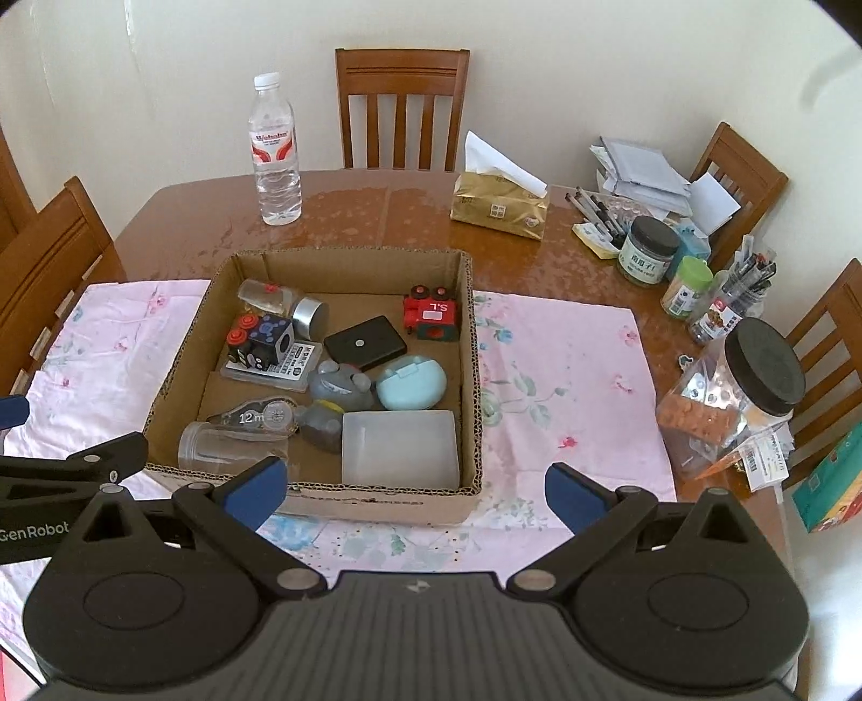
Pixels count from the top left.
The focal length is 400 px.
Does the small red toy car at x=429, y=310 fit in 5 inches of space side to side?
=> yes
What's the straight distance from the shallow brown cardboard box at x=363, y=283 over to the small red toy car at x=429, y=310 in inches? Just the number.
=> 3.5
